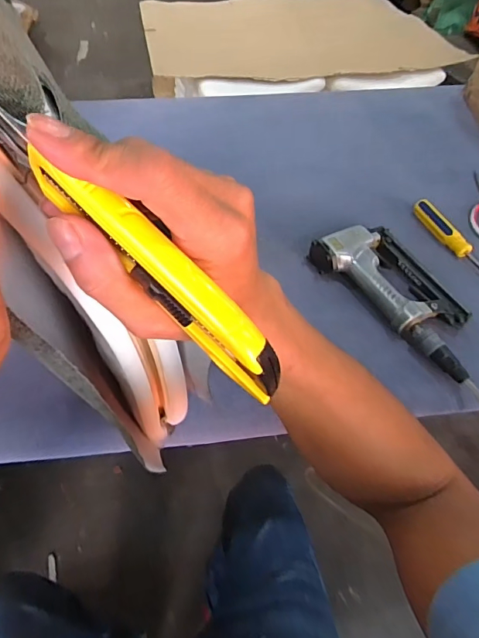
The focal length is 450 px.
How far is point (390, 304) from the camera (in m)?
0.599
